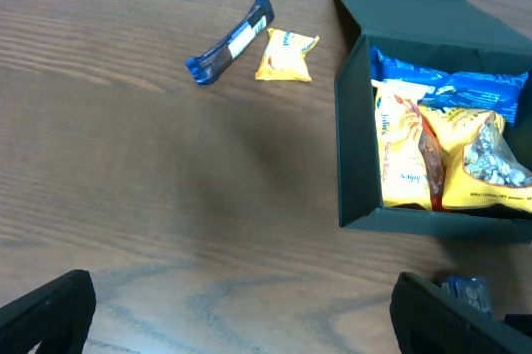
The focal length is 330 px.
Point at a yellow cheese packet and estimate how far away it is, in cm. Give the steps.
Position in the image: (283, 65)
Endpoints: (283, 79), (291, 33)
Span in the image = √((291 - 283)² + (79 - 33)²) = 47 px
Physical span ≈ 5.5 cm
Distance from the camera = focal length × physical span / span in the image = 330 × 5.5 / 47 = 38.6 cm
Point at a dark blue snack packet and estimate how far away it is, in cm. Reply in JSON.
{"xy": [205, 65], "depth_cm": 35.4}
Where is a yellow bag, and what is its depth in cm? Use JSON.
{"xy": [488, 180], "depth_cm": 30.0}
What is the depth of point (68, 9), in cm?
39.6
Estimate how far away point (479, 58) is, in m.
0.326
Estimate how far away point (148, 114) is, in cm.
35.6
